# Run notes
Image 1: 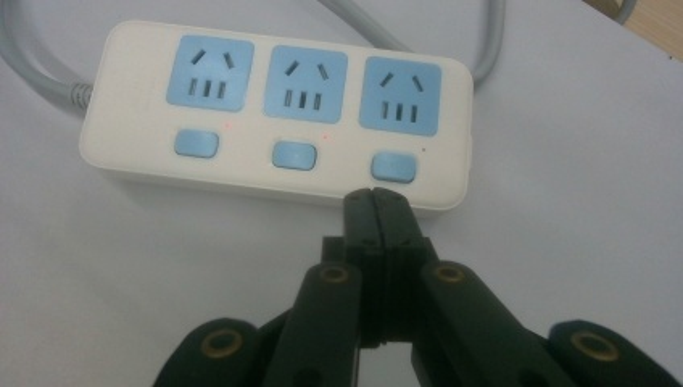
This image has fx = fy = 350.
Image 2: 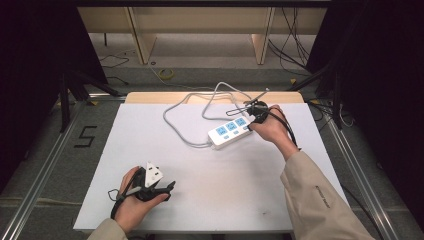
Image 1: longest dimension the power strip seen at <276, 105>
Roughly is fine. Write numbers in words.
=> seventeen centimetres
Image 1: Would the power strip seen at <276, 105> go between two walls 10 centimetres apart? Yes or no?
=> yes
